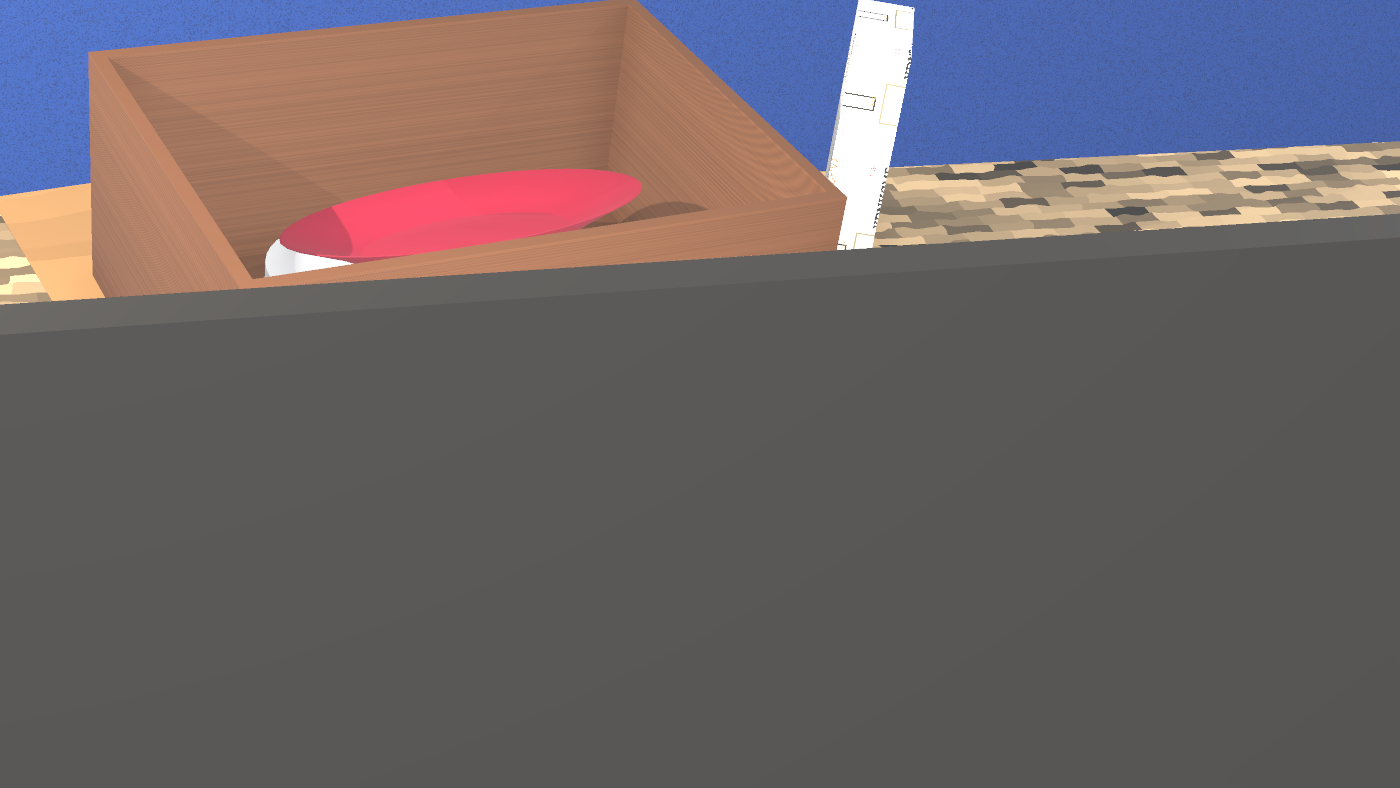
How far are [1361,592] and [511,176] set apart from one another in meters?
0.693

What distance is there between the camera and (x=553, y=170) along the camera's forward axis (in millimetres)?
1576

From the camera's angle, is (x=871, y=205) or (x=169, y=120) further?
(x=871, y=205)

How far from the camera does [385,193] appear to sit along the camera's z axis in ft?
5.164

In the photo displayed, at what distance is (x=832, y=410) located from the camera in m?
0.954

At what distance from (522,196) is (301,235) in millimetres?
164

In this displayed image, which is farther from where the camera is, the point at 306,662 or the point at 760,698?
the point at 760,698

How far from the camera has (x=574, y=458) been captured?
0.922 meters

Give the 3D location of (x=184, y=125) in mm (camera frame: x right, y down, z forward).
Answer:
(-346, -180, 1495)

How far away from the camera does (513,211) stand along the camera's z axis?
154.6cm

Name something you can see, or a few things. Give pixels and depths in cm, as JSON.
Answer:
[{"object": "box", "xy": [869, 115], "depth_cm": 161.0}]

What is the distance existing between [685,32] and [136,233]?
75.7cm

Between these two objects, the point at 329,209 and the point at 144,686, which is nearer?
the point at 144,686

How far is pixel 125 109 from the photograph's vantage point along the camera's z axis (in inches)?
54.55

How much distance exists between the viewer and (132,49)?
4.767 feet

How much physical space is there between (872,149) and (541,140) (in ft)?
0.802

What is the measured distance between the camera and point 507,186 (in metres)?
1.575

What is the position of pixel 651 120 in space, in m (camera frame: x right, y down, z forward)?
(-0.035, -0.198, 1.615)
